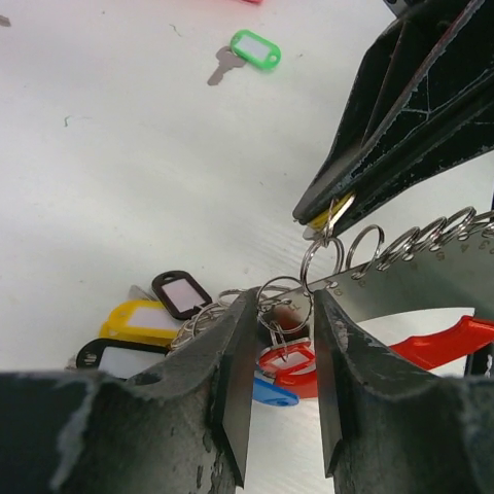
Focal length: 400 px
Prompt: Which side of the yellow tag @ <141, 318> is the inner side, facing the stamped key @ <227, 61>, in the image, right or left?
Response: right

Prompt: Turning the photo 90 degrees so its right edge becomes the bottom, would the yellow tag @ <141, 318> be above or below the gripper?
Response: above

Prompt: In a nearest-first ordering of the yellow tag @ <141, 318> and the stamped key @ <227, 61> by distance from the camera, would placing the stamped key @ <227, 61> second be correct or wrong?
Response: correct

